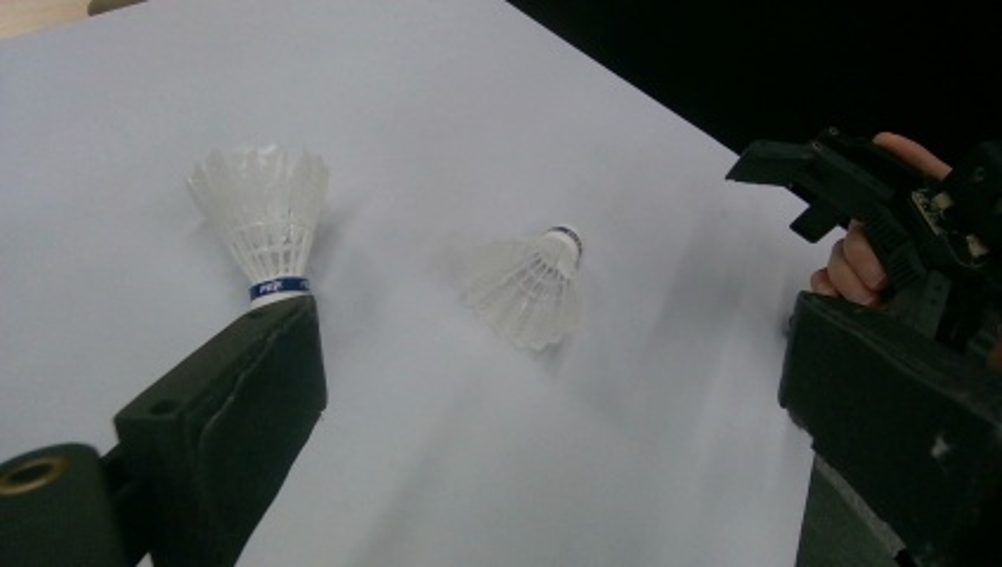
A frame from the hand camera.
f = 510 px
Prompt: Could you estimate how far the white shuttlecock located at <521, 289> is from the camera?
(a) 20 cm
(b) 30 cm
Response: b

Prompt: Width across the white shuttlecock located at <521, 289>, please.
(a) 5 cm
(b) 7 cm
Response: b

